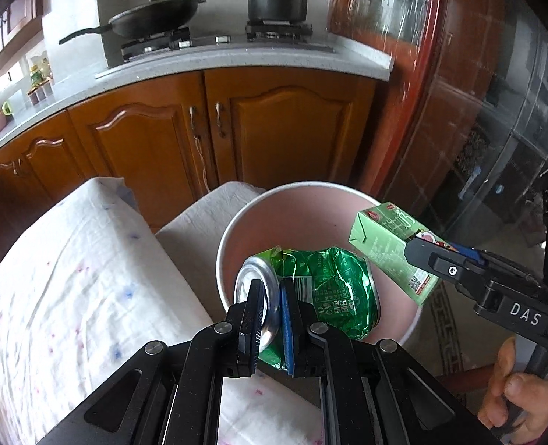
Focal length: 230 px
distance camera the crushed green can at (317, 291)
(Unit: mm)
It's 119 millimeters away.
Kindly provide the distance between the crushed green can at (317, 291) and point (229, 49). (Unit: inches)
That's roughly 22.2 inches.
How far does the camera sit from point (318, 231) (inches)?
Estimated at 12.0 inches.
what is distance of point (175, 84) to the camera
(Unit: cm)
44.4 centimeters, roughly.
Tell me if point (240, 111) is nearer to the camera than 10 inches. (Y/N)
N
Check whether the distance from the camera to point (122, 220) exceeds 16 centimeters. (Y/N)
Y
